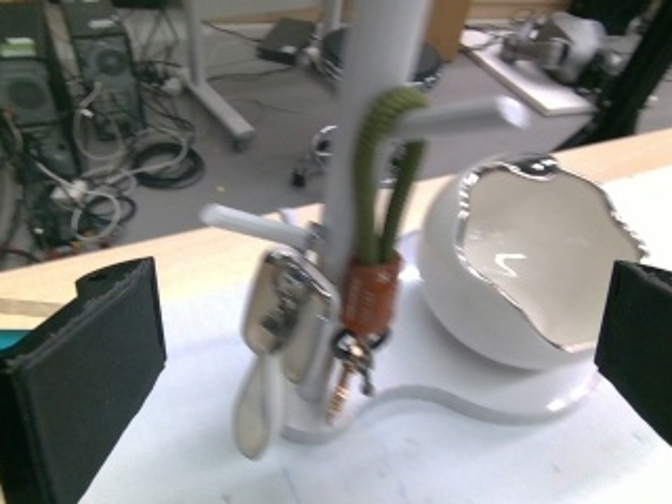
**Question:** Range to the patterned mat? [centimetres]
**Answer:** Not found

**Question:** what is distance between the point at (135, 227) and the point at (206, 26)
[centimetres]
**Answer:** 142.0

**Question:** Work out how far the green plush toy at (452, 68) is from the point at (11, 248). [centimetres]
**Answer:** No green plush toy in view

